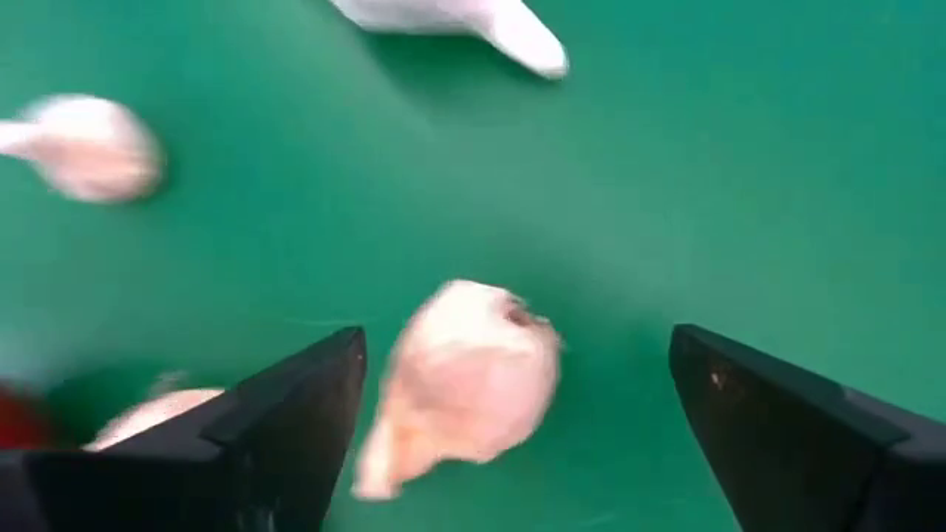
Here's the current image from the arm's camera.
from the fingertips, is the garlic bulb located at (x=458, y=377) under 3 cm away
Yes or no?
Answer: Yes.
